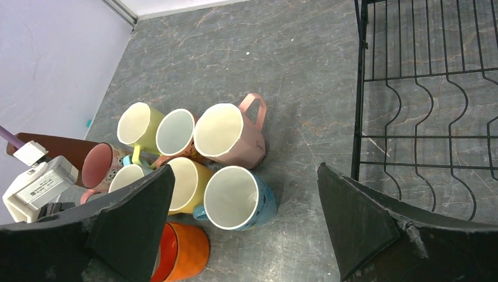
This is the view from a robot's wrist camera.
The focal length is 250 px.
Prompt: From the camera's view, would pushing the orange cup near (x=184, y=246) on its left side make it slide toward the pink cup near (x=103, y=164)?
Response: no

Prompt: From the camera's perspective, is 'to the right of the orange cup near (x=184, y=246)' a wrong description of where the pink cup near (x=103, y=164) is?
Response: yes

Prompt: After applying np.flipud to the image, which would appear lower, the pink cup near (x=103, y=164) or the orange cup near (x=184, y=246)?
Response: the pink cup

